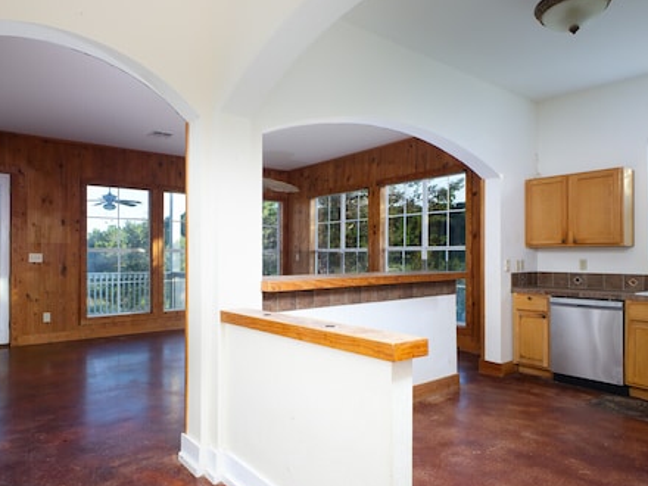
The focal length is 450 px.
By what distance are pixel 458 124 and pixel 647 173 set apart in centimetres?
184

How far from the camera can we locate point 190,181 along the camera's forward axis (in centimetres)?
246

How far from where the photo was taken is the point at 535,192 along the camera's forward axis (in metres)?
4.79

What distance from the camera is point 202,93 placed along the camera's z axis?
7.80 feet

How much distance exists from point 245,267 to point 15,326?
14.6 feet

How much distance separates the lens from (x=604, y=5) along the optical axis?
277 cm

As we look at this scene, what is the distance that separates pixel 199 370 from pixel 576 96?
15.0 feet

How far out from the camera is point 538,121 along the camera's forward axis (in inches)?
198

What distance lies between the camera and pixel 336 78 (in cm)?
308

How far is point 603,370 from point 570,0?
2981 millimetres

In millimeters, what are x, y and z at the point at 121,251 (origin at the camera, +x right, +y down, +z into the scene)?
(-2900, 115, 6118)

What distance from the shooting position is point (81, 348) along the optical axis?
514 centimetres

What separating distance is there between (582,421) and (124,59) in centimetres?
375

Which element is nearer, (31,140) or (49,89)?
(49,89)

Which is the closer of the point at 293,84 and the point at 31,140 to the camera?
the point at 293,84

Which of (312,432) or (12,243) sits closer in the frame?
(312,432)

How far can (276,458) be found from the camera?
201 centimetres

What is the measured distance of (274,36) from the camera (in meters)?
1.96

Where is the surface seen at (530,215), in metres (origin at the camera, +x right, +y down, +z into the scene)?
(2.11, -0.28, 4.82)

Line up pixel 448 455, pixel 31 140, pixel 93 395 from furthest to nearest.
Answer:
pixel 31 140, pixel 93 395, pixel 448 455

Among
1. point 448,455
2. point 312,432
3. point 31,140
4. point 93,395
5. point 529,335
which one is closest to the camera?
point 312,432

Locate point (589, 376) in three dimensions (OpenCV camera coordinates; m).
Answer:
(2.31, 1.17, 4.13)

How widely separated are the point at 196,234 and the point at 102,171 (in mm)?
4346
